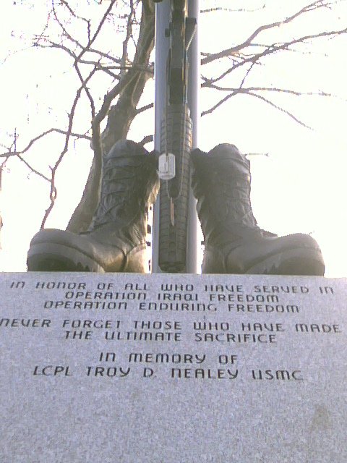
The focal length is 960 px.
### I need the width of the bronze combat boot seen at <108, 220>. In cm, please.
approx. 13 cm

